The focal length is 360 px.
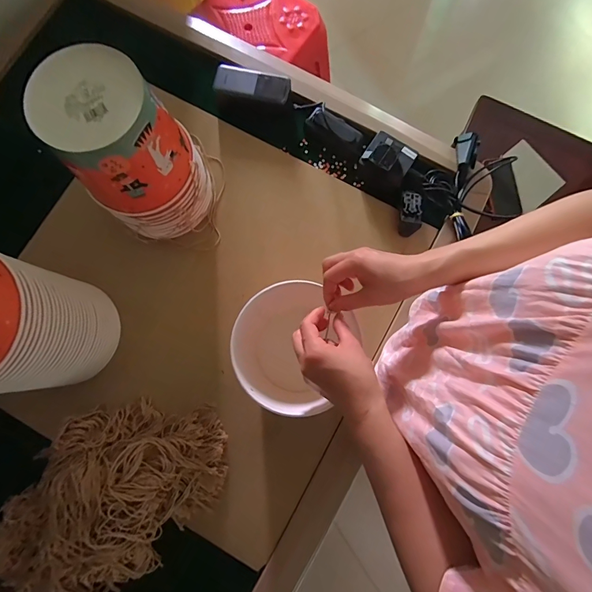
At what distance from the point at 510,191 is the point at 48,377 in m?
1.05

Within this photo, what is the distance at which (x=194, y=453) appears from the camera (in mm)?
520

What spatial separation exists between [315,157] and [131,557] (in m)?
0.67

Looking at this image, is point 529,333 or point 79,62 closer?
point 529,333

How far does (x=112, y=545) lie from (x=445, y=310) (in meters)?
0.50

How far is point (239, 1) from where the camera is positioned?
0.90 meters

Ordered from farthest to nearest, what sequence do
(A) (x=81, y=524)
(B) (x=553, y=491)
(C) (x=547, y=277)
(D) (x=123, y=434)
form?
(D) (x=123, y=434), (A) (x=81, y=524), (C) (x=547, y=277), (B) (x=553, y=491)

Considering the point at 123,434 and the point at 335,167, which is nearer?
the point at 123,434

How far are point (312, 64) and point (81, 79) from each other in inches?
27.22

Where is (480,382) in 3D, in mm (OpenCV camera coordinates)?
(159, 75, 309)

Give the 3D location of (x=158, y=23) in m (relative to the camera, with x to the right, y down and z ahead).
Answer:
(-0.259, -0.515, 0.679)

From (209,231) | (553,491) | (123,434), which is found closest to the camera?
(553,491)

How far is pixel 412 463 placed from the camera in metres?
0.35

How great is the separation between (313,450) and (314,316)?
257 mm

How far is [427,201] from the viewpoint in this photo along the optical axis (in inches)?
23.95

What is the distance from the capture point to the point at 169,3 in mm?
994

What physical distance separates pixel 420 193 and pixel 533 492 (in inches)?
19.36

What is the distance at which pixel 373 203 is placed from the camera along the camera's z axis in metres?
0.62

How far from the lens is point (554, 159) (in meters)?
0.97

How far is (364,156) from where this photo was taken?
59.0cm

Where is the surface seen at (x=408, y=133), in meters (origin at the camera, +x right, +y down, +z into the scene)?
(0.201, -0.289, 0.638)

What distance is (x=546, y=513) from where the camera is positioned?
8.14 inches

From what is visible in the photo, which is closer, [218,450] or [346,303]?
[346,303]
